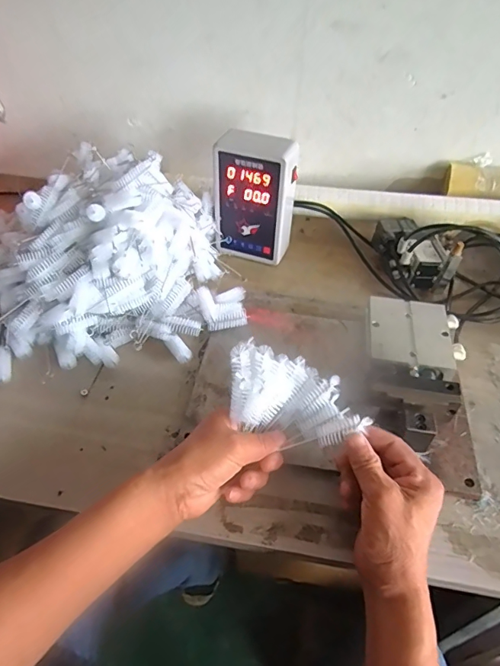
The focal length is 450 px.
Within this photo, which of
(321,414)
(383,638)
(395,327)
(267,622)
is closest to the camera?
(383,638)

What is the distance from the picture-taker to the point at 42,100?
818 millimetres

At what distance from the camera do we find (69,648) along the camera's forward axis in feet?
1.685

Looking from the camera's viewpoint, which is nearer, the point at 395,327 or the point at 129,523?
the point at 129,523

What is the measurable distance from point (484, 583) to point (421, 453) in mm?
125

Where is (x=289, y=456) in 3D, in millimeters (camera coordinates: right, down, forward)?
(41, 129, 464)

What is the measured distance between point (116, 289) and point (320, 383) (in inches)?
10.94

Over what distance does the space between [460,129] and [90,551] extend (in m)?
0.774

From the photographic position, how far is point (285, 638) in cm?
97.1

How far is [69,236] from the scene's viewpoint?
567 millimetres

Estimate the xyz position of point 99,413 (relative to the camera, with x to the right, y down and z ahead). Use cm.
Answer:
(-17.5, 9.3, 52.0)

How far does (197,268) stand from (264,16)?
389 mm

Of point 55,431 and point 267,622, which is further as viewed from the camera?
point 267,622

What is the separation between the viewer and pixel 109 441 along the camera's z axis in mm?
497

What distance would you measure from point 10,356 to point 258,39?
58.0 centimetres

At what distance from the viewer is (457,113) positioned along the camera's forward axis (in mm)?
702

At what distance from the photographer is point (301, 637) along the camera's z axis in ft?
3.168

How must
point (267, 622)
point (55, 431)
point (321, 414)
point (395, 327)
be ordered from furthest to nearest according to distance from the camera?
point (267, 622), point (395, 327), point (55, 431), point (321, 414)

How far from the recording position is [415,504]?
37.1cm

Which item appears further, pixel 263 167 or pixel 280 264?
pixel 280 264

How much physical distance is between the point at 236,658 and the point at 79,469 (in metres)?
0.763

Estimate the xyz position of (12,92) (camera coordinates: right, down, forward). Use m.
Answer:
(-0.436, -0.442, 0.823)

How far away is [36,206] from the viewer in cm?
56.7
